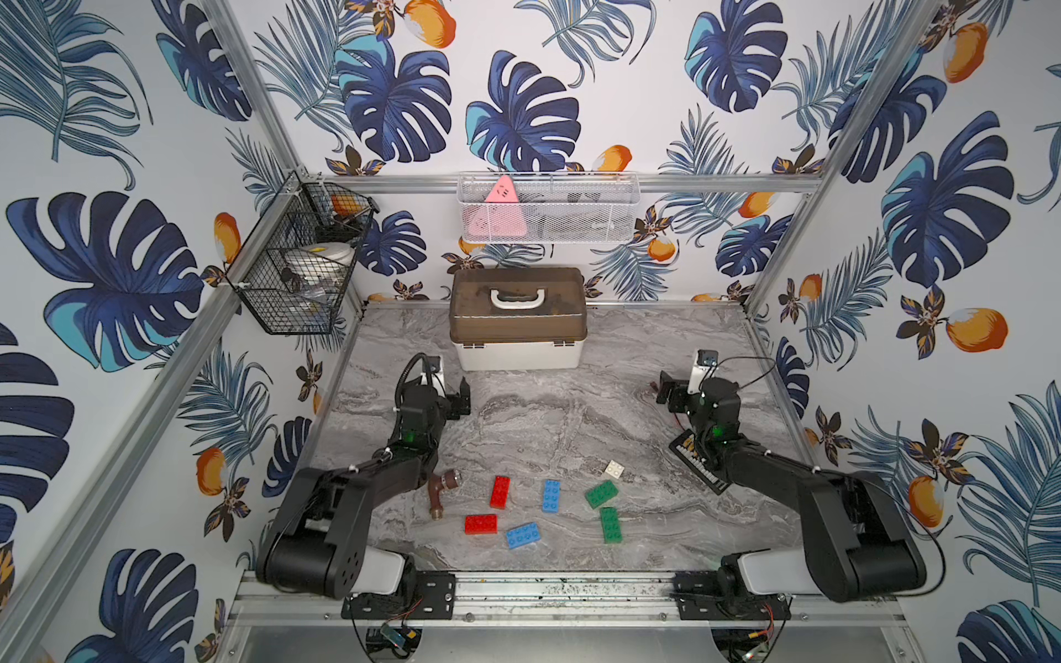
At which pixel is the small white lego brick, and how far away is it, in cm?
(614, 468), 90.3 cm
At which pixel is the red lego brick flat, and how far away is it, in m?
(473, 522), 0.832 m
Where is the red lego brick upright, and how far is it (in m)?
(501, 484), 0.881 m
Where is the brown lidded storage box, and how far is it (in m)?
(518, 323), 0.955 m
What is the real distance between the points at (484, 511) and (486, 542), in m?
0.06
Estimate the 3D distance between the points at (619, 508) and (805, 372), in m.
0.60
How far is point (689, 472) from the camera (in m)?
0.91
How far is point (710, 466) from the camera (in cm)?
68.7
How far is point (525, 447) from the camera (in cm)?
95.3
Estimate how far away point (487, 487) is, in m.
0.89
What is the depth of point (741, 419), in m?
1.00
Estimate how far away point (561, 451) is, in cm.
94.8
